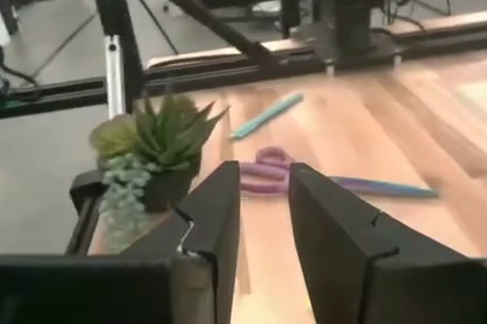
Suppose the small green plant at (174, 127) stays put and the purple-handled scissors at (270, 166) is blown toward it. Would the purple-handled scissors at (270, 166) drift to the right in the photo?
No.
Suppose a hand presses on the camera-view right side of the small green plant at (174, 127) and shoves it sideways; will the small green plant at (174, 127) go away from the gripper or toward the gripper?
Away from the gripper.
